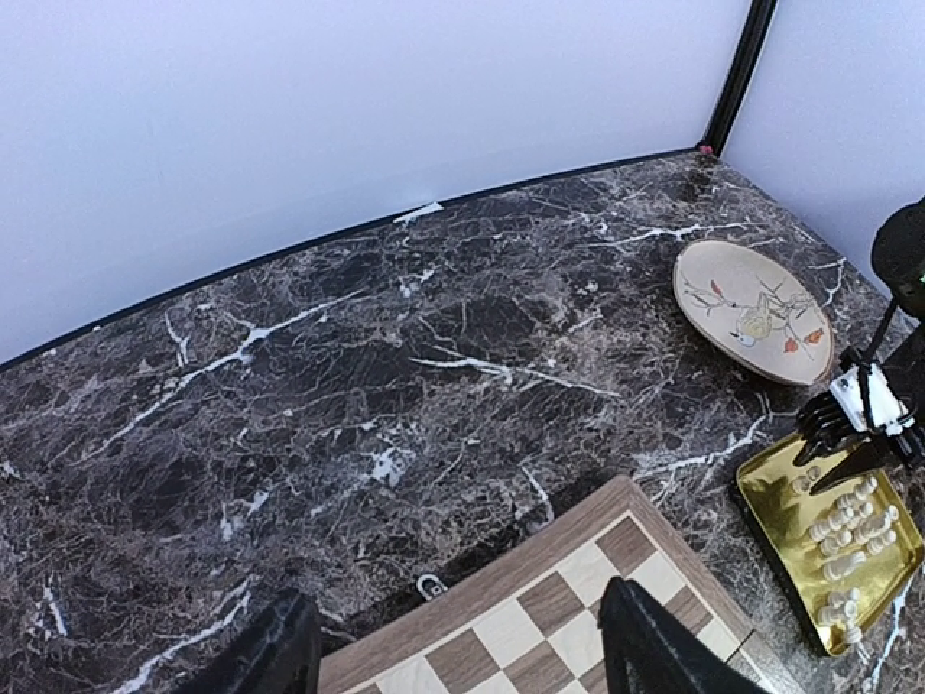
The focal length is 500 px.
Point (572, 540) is 25 mm above the table.
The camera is 310 mm above the table.
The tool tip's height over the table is 205 mm.
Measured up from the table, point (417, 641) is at 25 mm.
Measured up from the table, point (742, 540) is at 0 mm.
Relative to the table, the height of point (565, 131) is 48 mm.
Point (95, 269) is 45 mm above the table.
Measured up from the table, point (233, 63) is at 189 mm.
